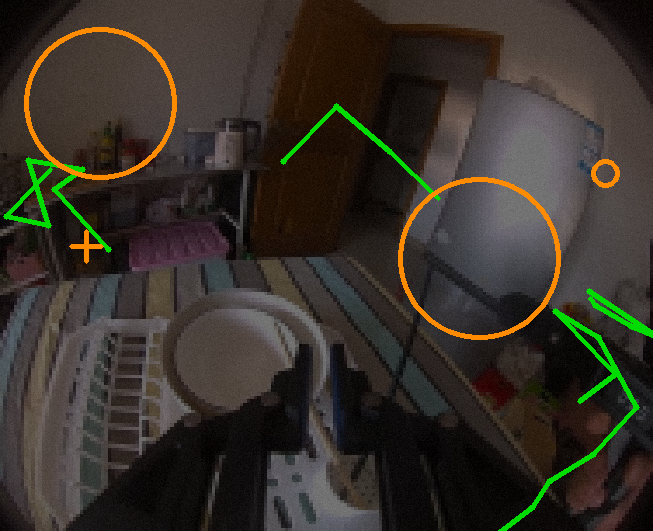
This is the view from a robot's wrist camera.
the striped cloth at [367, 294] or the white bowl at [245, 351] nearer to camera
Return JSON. {"estimate": "white bowl"}
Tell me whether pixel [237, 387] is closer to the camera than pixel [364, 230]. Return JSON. {"estimate": true}
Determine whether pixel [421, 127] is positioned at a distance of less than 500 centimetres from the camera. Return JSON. {"estimate": true}
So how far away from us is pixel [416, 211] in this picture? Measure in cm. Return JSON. {"estimate_cm": 271}
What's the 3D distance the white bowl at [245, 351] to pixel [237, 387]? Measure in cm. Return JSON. {"estimate_cm": 4}
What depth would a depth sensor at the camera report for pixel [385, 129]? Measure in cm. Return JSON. {"estimate_cm": 291}
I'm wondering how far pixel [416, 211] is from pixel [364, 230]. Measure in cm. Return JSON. {"estimate_cm": 67}
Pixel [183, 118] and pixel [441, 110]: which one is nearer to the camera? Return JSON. {"estimate": "pixel [183, 118]"}
